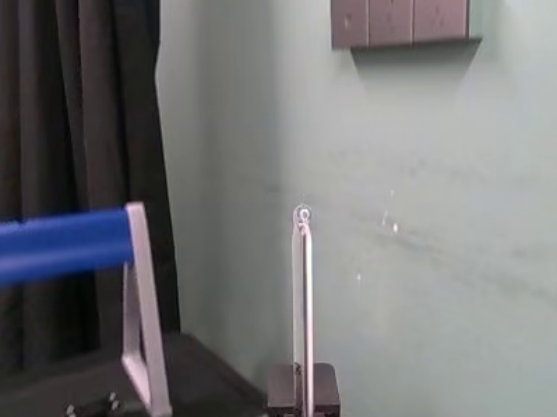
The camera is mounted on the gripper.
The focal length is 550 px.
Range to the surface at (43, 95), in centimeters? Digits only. 110.2
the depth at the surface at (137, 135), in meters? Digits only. 1.030
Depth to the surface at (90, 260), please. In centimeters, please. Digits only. 69.1
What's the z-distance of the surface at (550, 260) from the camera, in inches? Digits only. 27.3
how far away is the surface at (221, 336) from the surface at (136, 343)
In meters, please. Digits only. 0.666
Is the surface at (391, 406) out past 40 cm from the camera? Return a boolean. true
